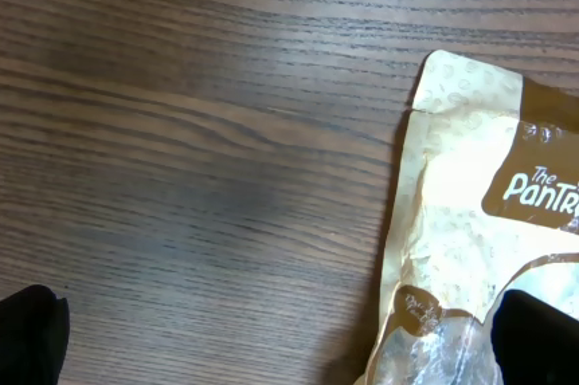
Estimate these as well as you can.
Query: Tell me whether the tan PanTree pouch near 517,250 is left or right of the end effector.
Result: Easy: right.
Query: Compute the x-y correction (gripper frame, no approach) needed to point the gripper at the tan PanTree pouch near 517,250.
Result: It's 11.7 cm right and 5.5 cm down in the gripper's frame.
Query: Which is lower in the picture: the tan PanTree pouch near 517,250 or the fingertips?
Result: The fingertips are lower in the picture.
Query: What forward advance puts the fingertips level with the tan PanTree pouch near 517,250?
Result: Close to 9.2 cm.
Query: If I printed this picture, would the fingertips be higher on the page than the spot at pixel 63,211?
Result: No.
